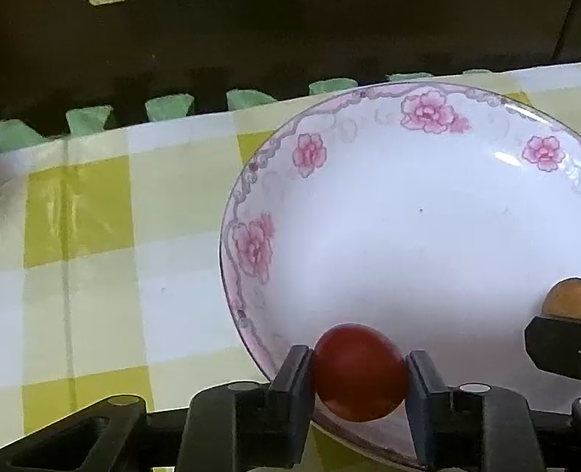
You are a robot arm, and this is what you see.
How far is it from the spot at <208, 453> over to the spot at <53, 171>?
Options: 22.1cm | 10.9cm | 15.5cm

22.1cm

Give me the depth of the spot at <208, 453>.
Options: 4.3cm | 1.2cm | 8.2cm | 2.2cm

8.2cm

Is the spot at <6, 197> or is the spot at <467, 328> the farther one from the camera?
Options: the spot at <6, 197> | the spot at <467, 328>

the spot at <6, 197>

